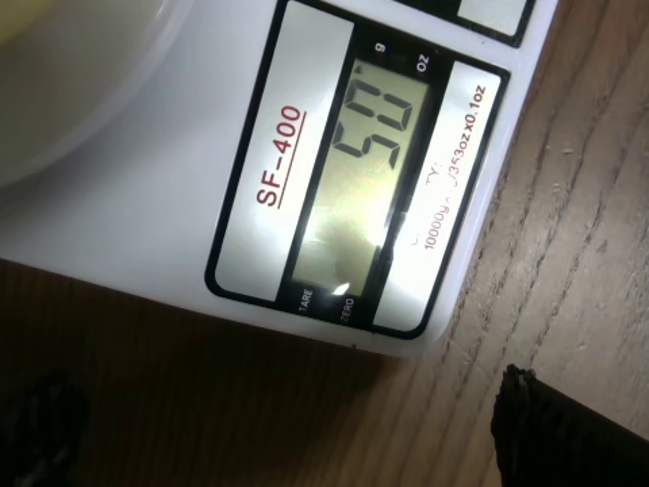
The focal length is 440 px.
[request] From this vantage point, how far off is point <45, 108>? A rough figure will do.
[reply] 8 cm
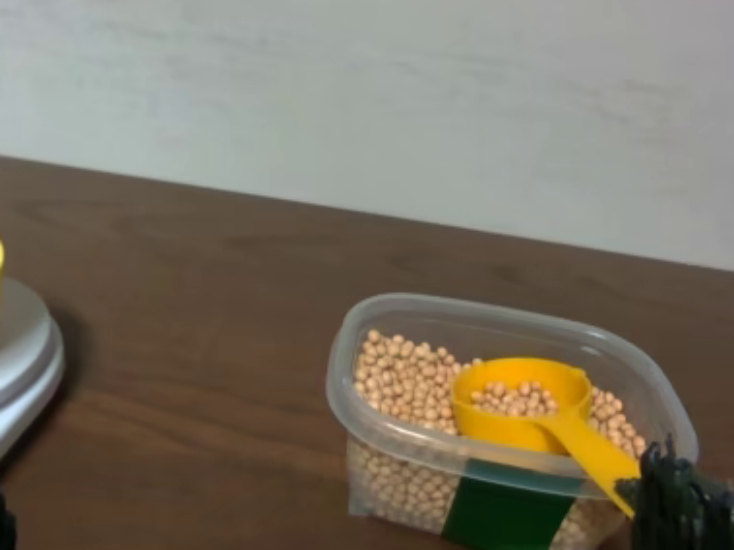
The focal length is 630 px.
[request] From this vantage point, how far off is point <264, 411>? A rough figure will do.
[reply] 35 cm
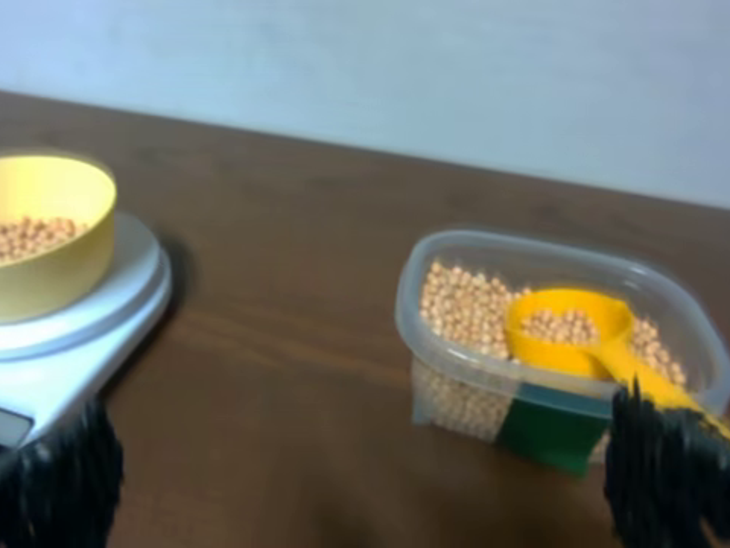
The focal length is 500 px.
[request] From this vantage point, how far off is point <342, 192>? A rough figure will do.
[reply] 49 cm
